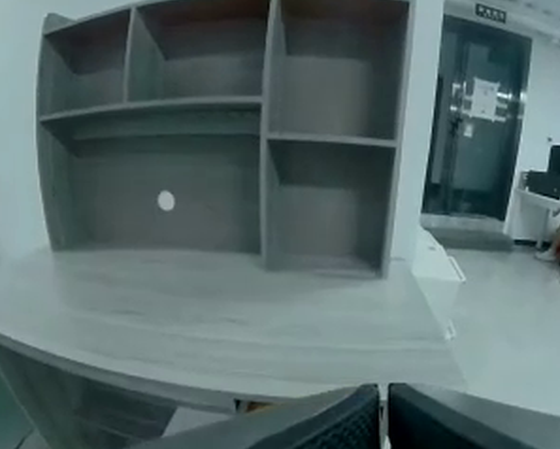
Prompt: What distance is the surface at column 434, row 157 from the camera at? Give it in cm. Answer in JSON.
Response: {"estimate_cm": 284.1}

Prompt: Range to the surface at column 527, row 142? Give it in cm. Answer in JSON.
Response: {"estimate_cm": 245.5}

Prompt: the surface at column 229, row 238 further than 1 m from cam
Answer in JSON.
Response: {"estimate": false}

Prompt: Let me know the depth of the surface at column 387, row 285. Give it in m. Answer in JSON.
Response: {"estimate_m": 0.491}

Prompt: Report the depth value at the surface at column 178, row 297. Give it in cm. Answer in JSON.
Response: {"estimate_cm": 47.8}

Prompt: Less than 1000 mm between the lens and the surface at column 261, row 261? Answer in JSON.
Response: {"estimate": true}

